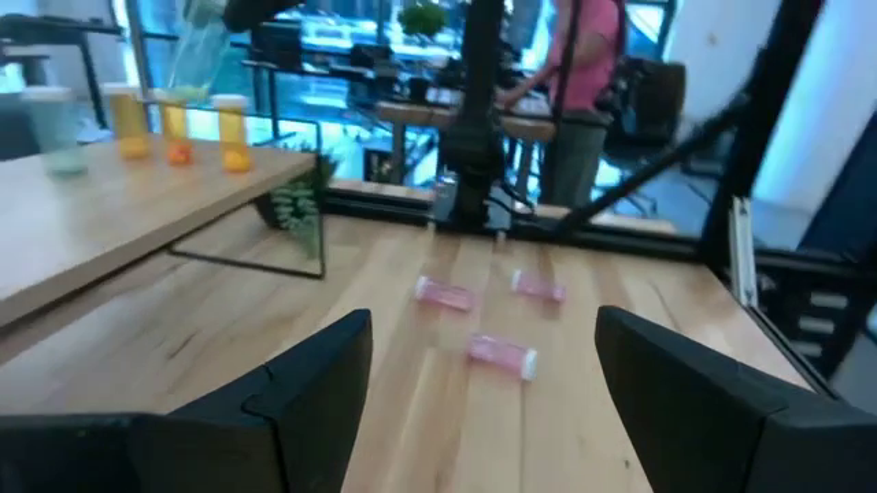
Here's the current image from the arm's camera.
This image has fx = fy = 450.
Prompt: from the fingertips, is the bottle @ (229, 103) under 580 millimetres away
Yes or no?
Response: yes

Prompt: Find the offset of the white ribbed cap @ (37, 93) from the fingertip point, expressed in the gripper frame. Report lengths in mm.
Response: left 293 millimetres, then up 54 millimetres, then forward 228 millimetres

